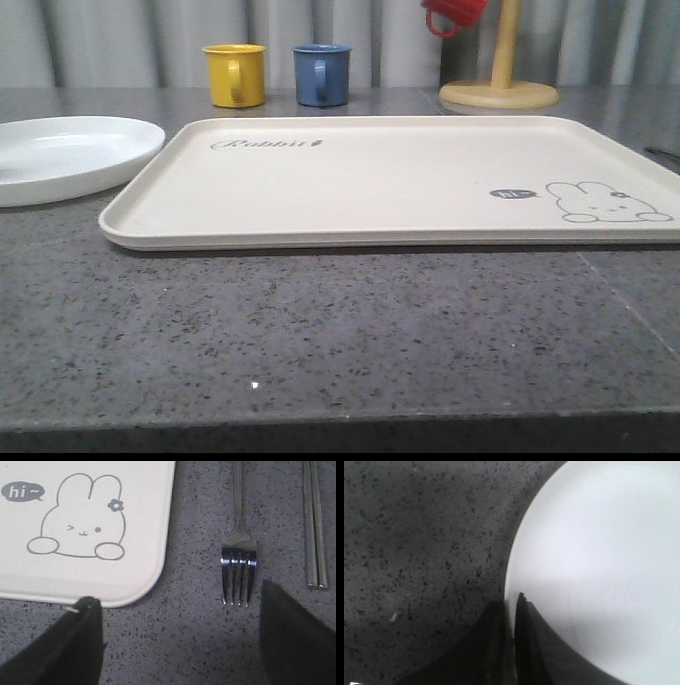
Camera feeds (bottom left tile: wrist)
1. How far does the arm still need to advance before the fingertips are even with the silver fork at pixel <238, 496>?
0.179 meters
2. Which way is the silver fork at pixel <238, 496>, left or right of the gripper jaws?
right
